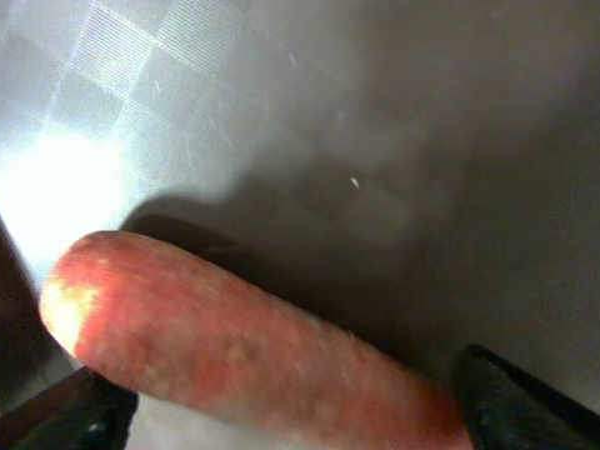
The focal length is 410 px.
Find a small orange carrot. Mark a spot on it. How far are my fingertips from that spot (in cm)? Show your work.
Where the fingertips would meet: at (287, 369), depth: about 9.5 cm
Small orange carrot: at (226, 344), depth: about 7.4 cm
Forward = object depth - fingertip depth = 7.4 - 9.5 = -2.1 cm
Right of the fingertips: about -1.1 cm
Down from the fingertips: about -1.2 cm
Distance = sqrt(forward^2 + right^2 + down^2) = sqrt((-2.1)^2 + (-1.1)^2 + (-1.2)^2) = 2.7 cm
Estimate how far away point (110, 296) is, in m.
0.07
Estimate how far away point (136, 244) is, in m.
0.08
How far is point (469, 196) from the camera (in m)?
0.09
